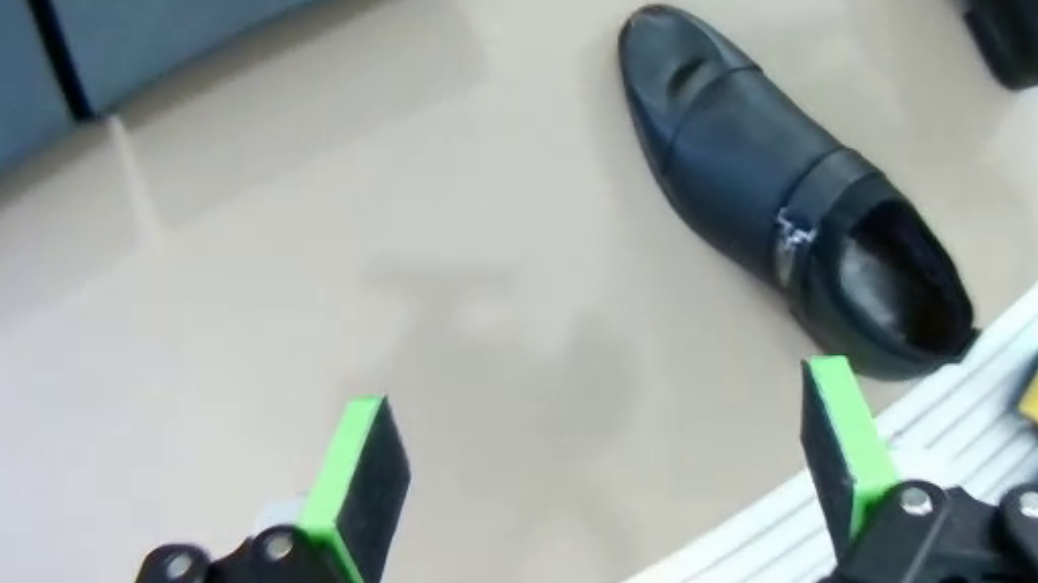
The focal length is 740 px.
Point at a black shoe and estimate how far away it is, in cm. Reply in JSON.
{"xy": [758, 179], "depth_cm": 39.0}
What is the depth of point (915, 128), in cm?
48.6
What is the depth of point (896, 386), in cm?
45.1
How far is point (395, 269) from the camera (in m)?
0.407
